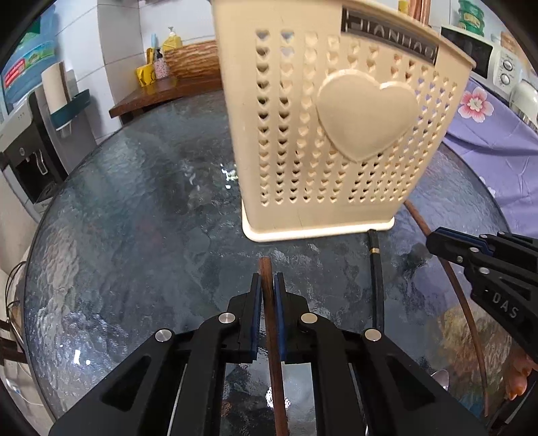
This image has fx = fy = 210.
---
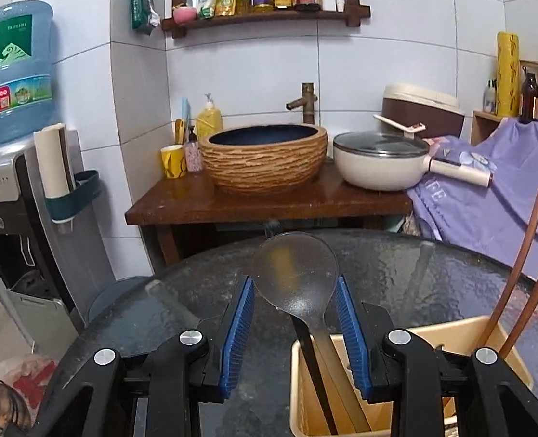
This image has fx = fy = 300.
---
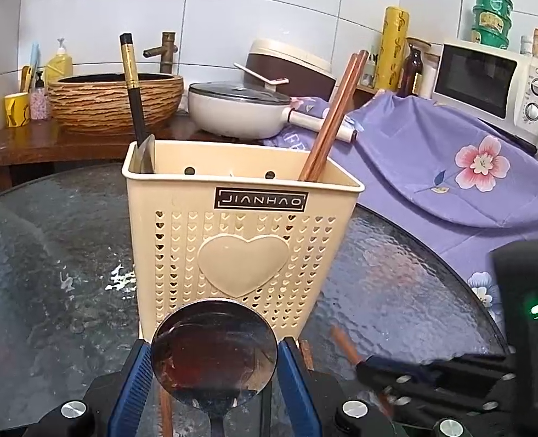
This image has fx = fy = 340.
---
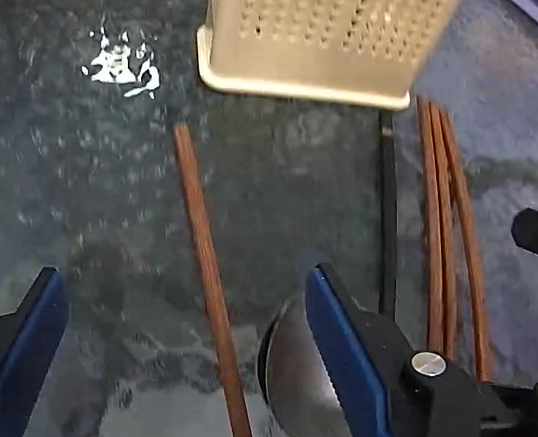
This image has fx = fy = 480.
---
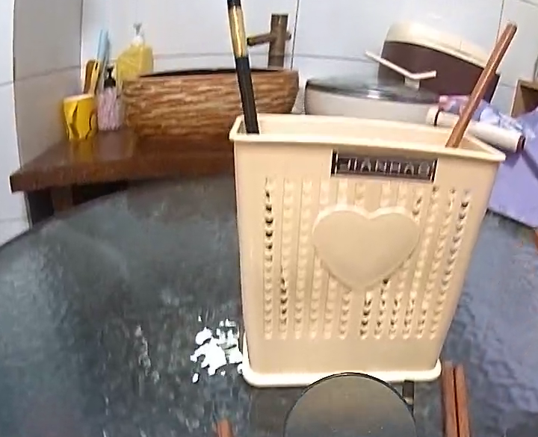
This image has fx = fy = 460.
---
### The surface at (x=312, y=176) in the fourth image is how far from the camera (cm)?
23.5

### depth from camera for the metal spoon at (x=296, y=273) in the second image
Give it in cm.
11.7

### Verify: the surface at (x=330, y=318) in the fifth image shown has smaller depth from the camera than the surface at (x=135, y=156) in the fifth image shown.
yes

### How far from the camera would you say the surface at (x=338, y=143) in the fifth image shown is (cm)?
21.6

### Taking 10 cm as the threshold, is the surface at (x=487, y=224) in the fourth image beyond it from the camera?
yes

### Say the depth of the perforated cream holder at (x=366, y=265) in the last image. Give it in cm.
24.3

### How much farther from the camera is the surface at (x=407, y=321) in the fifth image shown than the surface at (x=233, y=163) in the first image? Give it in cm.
3.7

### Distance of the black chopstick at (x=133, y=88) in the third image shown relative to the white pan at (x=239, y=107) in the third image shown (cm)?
62.2

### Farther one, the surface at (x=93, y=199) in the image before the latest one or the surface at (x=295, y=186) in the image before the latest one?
surface at (x=295, y=186) in the image before the latest one

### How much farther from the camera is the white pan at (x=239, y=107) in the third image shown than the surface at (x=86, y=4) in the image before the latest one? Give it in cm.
51.2

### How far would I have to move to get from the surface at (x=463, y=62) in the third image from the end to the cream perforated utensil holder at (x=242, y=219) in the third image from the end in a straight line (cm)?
108.8

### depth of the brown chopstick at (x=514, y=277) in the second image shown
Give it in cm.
14.3

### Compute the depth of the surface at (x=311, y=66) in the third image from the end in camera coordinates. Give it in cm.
102.0

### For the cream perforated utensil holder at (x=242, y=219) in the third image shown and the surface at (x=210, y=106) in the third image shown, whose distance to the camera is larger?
surface at (x=210, y=106) in the third image shown

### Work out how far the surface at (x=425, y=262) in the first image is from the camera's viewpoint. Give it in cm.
14.3

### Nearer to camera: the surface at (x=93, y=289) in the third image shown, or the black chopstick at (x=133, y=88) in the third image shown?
black chopstick at (x=133, y=88) in the third image shown

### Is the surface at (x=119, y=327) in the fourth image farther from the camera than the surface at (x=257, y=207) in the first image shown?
yes

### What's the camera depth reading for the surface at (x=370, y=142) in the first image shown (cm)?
9.2

